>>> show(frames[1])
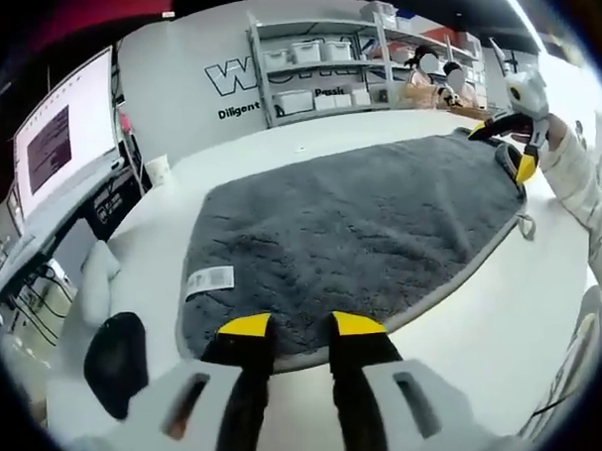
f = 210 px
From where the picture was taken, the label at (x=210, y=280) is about 0.166 m away.
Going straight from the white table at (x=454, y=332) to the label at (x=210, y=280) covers 0.194 m.
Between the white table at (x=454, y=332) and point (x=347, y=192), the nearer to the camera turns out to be the white table at (x=454, y=332).
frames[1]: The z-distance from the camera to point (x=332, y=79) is 2.350 m.
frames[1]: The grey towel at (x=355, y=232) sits 0.193 m from the camera.
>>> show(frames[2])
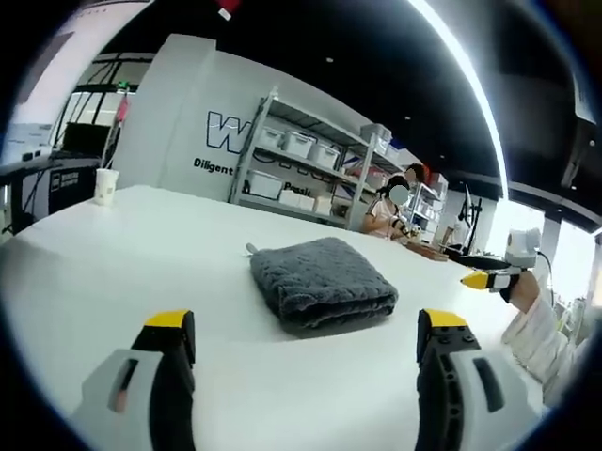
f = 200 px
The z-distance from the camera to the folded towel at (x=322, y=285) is 0.222 m.
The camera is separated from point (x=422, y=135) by 3.123 m.
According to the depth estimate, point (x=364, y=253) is 0.700 m from the camera.
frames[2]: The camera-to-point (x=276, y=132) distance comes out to 2.081 m.
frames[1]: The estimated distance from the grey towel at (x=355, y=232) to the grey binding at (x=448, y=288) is 0.100 m.
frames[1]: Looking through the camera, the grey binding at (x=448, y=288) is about 0.122 m away.
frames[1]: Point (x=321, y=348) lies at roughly 0.111 m from the camera.
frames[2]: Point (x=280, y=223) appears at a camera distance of 0.815 m.
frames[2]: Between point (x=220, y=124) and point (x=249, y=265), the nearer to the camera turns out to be point (x=249, y=265).
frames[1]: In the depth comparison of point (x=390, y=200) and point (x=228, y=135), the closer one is point (x=390, y=200).
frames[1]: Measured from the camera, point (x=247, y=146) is 0.695 m away.
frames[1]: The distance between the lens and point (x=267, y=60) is 1.685 m.
